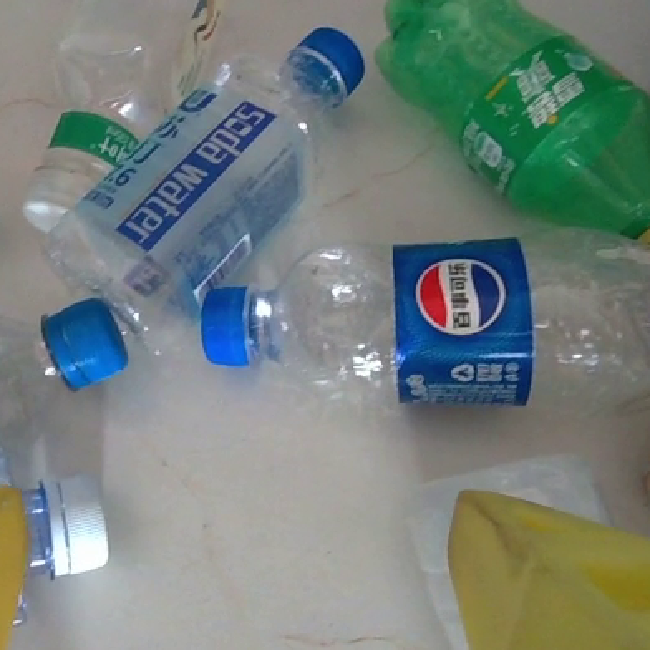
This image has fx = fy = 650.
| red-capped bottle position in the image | Not visible. |
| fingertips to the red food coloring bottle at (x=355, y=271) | Not in view. |
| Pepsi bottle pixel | (x=466, y=322) |
